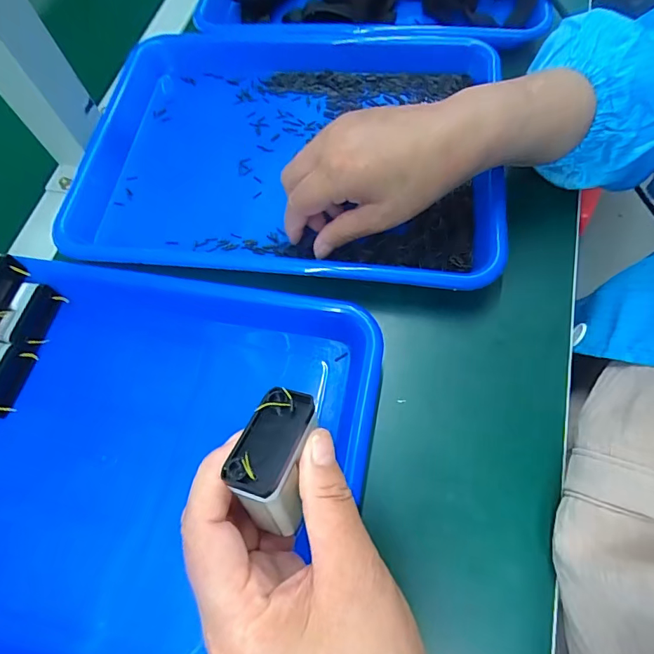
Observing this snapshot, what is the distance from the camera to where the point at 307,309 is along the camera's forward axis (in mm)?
299

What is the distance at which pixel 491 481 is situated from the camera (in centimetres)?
28.2

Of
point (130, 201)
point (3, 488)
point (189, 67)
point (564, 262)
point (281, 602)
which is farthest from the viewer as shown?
point (189, 67)

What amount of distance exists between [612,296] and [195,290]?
0.938 ft

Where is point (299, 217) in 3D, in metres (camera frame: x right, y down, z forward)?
(-0.019, -0.075, 0.310)

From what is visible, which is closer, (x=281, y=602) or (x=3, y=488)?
(x=281, y=602)

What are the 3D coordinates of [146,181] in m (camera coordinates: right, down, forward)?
(-0.157, -0.126, 0.392)

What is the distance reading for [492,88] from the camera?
292 millimetres

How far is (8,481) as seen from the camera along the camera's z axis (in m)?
0.292

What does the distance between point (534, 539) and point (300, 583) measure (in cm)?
16.5

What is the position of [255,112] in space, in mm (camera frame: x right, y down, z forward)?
(-66, -195, 412)

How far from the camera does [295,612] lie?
16.0 cm

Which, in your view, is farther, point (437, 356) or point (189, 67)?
point (189, 67)

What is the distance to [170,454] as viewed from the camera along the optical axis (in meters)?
0.291

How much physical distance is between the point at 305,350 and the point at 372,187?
116 mm

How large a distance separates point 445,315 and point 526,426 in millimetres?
90

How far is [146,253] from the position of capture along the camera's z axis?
328 mm

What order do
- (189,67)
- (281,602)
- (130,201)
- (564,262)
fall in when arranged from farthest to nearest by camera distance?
1. (189,67)
2. (130,201)
3. (564,262)
4. (281,602)

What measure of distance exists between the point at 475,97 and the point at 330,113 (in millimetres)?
153

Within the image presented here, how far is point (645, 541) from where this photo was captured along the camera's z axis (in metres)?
0.212

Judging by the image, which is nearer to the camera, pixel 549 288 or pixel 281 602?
pixel 281 602

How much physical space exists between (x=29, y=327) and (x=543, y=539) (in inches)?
14.40

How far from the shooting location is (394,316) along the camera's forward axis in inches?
12.80
